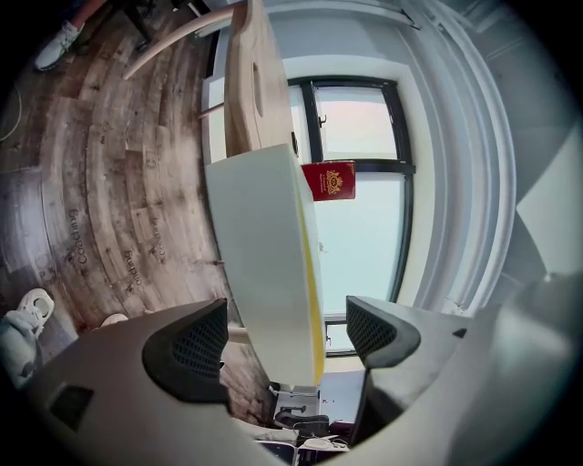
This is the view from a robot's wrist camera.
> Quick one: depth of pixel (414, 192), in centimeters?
99.6
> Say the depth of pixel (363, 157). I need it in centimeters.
106.6
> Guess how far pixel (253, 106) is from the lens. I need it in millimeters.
147
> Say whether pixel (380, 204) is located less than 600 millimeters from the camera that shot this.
No
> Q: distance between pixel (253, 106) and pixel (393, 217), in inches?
57.6
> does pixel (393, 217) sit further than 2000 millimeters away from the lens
No
